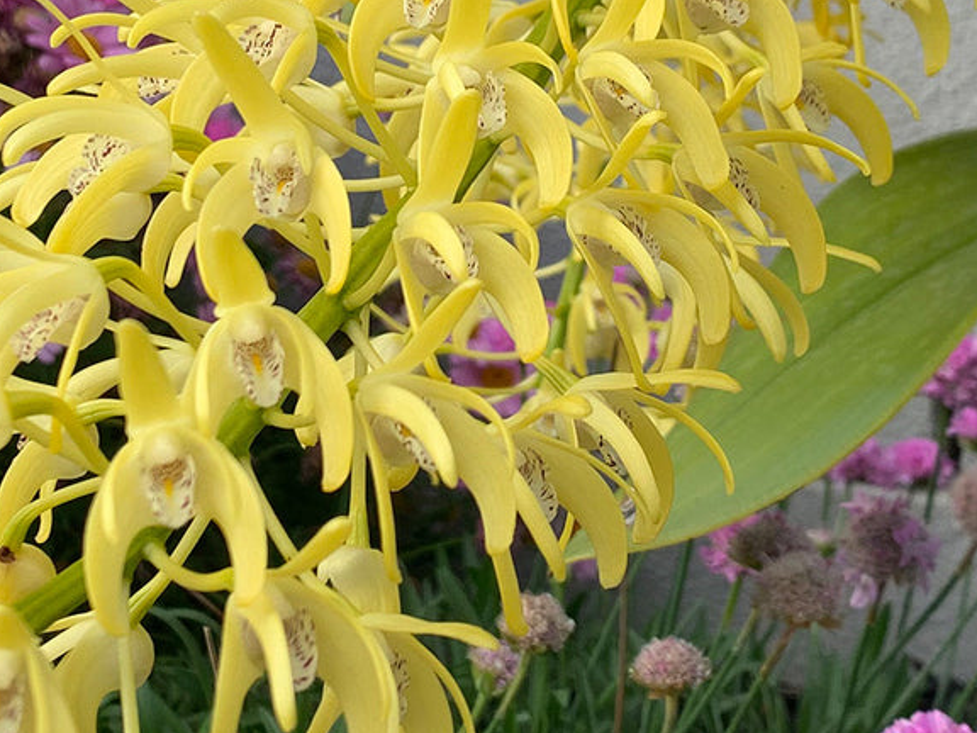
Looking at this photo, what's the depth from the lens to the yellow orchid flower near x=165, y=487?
about 268mm

